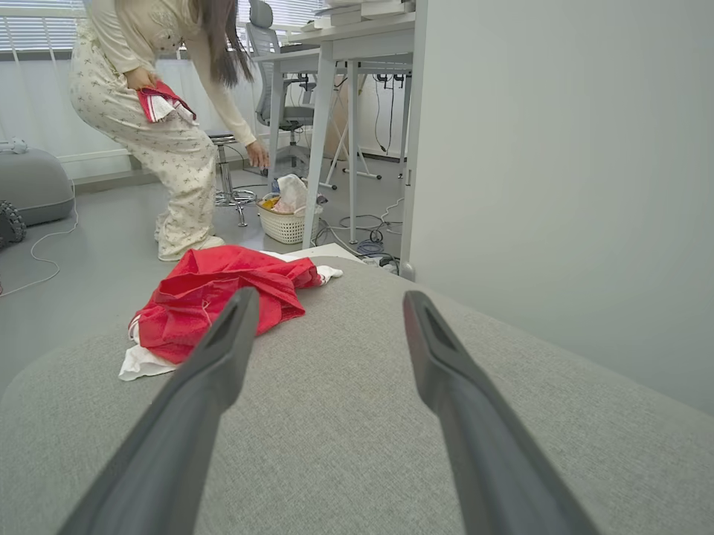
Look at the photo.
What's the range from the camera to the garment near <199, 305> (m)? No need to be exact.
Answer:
~0.34 metres.
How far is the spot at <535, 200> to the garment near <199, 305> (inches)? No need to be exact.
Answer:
~21 inches.
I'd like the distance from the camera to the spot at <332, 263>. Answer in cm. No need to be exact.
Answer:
~63 centimetres.
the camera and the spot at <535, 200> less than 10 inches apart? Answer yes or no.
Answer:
No.
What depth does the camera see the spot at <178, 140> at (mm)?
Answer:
~1201 millimetres.
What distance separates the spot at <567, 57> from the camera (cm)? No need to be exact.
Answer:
~50 centimetres.
